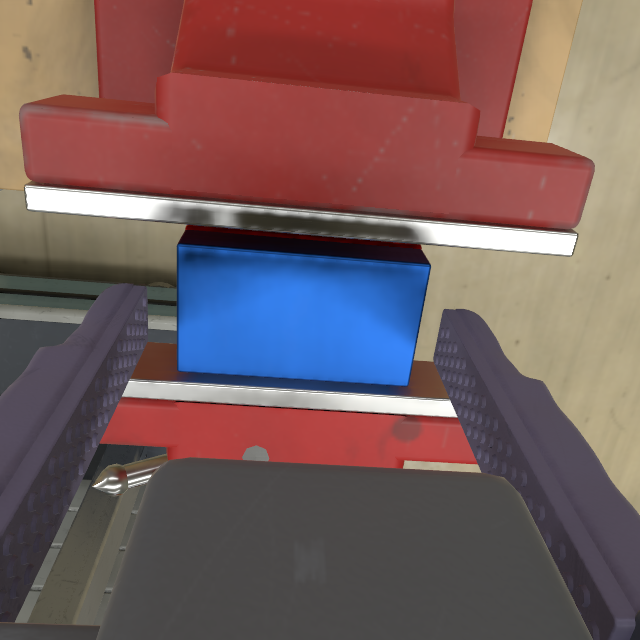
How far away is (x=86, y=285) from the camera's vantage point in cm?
107.3

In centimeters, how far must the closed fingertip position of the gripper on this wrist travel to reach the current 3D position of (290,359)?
1.3

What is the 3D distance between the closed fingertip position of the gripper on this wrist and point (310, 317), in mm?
5

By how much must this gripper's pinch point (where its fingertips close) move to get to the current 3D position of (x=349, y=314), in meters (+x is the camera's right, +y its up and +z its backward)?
(0.015, 0.003, -0.003)

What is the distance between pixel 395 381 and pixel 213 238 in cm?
6.8

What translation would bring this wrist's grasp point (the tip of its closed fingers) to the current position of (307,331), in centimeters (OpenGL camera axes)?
(0.3, -0.2, -0.4)

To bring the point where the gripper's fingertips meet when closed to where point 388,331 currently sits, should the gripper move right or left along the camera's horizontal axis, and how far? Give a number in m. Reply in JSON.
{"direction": "right", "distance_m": 0.027}

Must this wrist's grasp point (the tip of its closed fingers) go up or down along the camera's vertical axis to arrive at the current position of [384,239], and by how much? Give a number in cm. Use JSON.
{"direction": "up", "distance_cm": 2.2}

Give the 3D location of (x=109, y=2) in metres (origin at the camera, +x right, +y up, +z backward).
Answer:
(-0.080, 0.121, -0.228)

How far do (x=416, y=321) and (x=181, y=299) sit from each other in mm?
67

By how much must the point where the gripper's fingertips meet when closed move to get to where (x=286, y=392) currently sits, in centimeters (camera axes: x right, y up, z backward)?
(-0.3, -2.0, -0.7)

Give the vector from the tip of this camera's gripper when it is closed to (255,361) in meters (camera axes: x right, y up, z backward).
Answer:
(-0.012, -0.011, -0.008)

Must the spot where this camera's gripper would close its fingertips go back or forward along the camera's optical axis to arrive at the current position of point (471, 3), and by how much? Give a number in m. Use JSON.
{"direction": "forward", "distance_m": 0.065}

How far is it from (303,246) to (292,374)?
38mm

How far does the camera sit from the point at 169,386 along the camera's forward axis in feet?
0.568

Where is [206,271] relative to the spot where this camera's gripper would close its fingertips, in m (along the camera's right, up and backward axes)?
(-0.024, 0.014, 0.005)

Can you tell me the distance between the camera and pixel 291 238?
17.4 cm

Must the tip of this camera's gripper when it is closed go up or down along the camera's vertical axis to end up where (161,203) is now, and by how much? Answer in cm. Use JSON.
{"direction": "up", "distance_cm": 3.0}

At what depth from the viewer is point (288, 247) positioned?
16.7 centimetres

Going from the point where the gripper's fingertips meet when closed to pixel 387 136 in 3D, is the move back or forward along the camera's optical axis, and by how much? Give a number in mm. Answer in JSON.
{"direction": "back", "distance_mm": 23}
